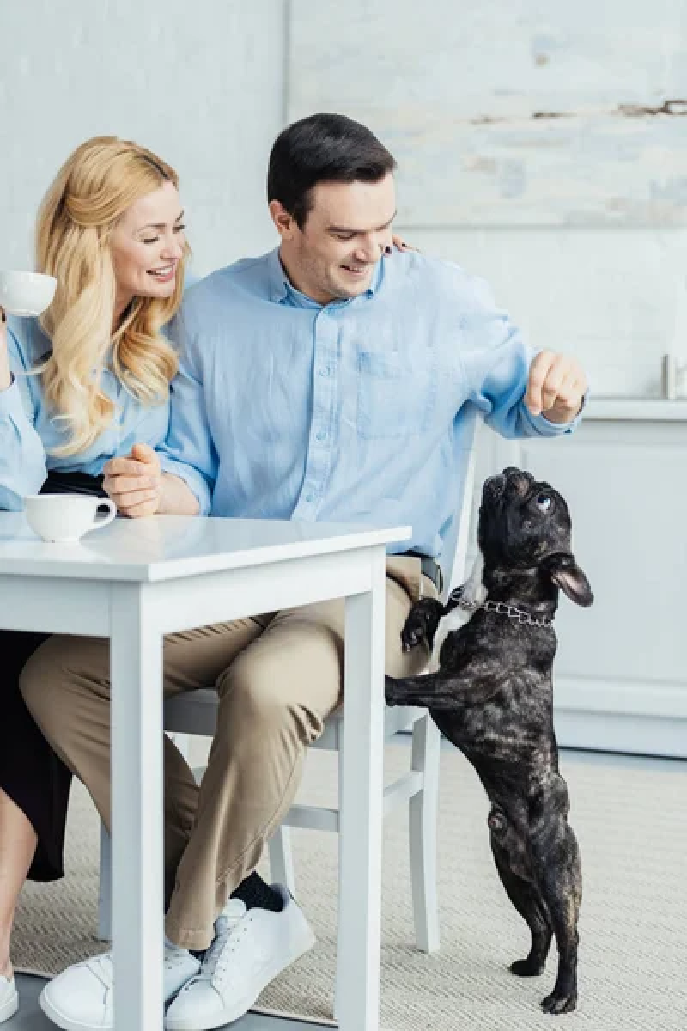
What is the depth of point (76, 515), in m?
3.189
